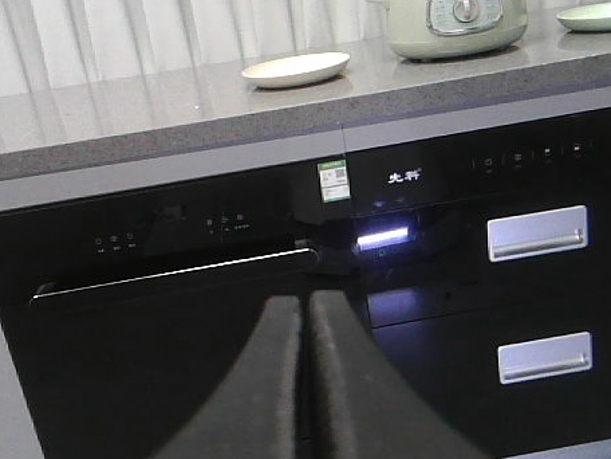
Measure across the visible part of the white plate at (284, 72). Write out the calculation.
Actual span ≈ 17.8 cm
Edges: (248, 79), (347, 62)
Span in pixels = √((347 - 248)² + (79 - 62)²) = 100 px
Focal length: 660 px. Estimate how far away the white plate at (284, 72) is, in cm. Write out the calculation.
Depth = focal length · actual span / span in pixels = 660 · 17.8 / 100 = 117.5 cm
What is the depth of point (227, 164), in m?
1.018
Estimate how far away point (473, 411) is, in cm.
120.1
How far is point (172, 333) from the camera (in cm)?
108.5
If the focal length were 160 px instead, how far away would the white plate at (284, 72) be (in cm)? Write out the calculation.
Depth = focal length · actual span / span in pixels = 160 · 17.8 / 100 = 28.5 cm
